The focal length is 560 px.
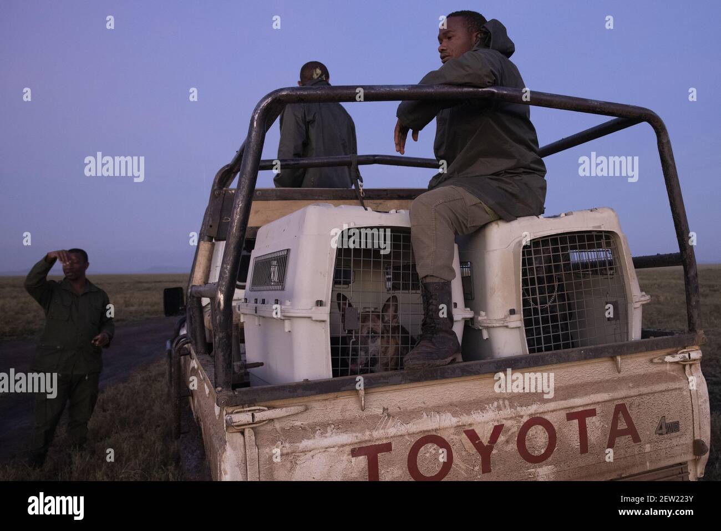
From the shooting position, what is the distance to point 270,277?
97.6 inches

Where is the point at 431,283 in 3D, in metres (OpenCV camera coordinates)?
(0.28, 0.07, 2.19)

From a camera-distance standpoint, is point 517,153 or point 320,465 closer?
point 320,465

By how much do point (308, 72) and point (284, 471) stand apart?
3.29 metres

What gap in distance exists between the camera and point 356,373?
7.58 ft

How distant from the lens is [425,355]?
2.02 metres

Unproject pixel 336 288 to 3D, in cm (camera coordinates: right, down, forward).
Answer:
(-10, 10, 239)

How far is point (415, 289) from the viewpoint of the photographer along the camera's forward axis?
2.56 meters

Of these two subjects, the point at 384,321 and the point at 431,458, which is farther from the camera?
the point at 384,321

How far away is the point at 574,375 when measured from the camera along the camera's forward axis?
88.6 inches

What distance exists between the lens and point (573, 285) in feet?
8.50

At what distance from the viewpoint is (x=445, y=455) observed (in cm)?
201

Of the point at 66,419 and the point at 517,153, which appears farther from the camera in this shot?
the point at 66,419

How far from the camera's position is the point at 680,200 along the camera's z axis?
270cm

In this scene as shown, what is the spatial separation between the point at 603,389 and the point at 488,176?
1063 millimetres

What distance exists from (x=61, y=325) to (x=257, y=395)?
13.7ft

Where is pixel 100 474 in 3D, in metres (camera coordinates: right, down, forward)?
(-1.88, 1.51, 4.06)

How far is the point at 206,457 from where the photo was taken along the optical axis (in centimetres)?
293

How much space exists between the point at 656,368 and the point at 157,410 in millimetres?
5103

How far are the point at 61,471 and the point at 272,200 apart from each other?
2.80 metres

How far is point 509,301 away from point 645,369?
67 centimetres
